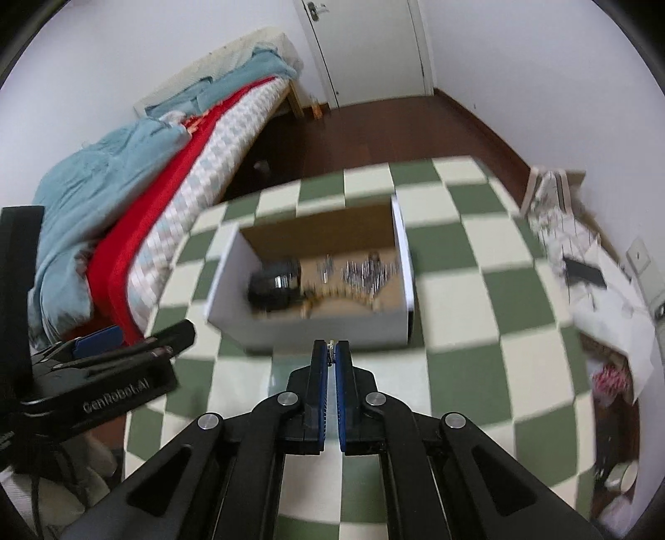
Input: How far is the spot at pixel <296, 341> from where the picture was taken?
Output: I'd say 22.9cm.
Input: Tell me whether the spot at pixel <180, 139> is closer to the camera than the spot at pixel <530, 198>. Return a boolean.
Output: false
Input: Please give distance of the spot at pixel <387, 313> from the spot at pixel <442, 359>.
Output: Estimated: 8.1cm.
